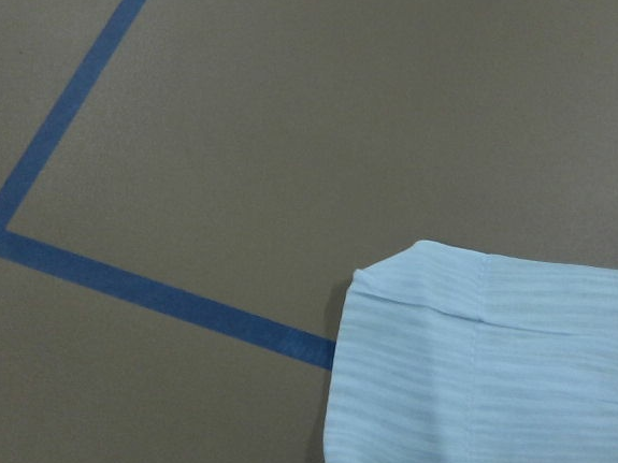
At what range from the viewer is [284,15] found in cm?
23.4

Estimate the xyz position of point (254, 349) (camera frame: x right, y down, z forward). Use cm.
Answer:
(-1.9, 4.1, 17.4)

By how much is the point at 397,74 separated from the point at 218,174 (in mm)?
91

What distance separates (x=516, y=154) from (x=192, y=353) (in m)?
0.15

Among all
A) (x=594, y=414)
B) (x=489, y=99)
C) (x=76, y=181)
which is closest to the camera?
(x=594, y=414)

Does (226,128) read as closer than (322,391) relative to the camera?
No

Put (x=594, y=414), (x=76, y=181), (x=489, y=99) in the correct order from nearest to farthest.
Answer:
(x=594, y=414) → (x=76, y=181) → (x=489, y=99)

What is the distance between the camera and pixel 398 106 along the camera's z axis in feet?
0.71

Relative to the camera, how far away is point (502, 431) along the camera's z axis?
0.16 metres

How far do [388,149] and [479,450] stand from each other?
117 millimetres

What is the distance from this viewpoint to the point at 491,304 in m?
0.18

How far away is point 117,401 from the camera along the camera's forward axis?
16.6 centimetres

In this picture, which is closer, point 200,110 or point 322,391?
point 322,391

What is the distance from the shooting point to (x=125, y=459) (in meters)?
0.16

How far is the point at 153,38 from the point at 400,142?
0.12 m

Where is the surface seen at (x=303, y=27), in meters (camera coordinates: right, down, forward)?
(-0.002, -0.094, 0.232)

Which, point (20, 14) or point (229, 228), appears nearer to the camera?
point (229, 228)

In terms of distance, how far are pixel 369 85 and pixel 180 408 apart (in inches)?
5.94

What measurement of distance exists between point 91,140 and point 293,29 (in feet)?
0.33

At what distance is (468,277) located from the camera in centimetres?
18.3

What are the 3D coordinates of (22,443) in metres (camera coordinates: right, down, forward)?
(-0.092, 0.068, 0.160)

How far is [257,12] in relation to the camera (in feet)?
0.77

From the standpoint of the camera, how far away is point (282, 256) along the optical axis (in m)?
0.19
